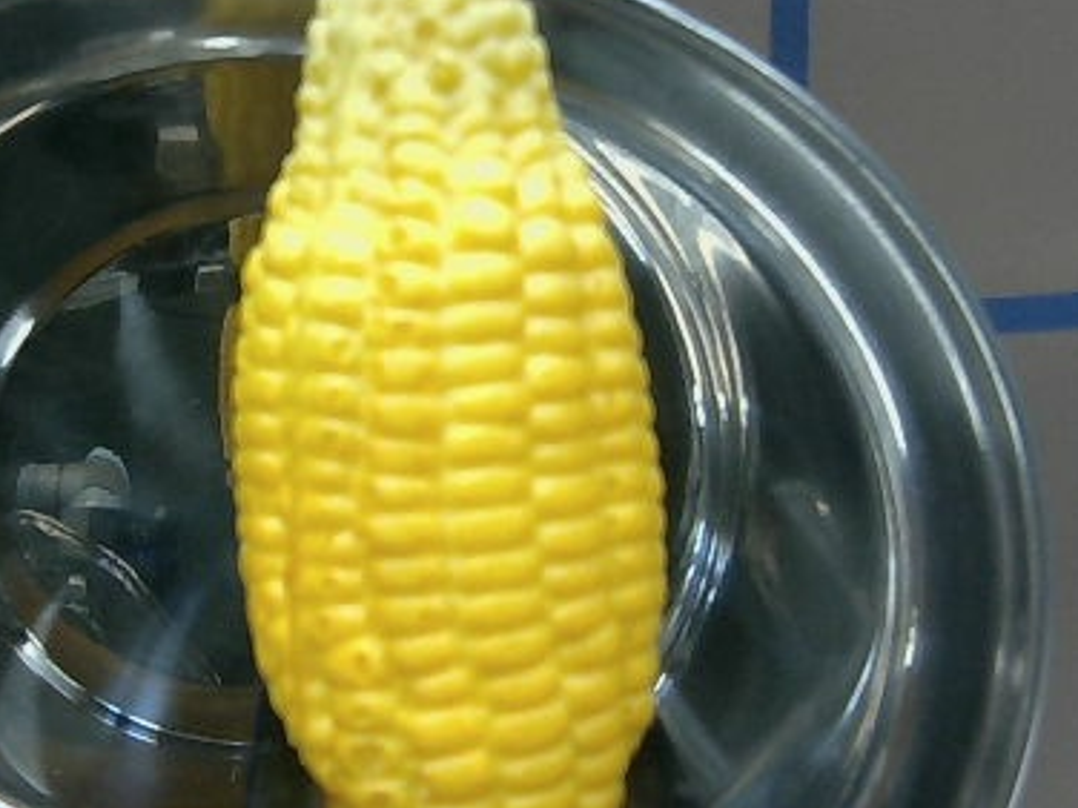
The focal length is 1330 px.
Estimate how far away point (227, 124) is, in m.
0.242
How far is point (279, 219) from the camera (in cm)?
12.9
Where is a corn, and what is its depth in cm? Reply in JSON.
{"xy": [442, 442], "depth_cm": 12.1}
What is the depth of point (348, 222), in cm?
12.4
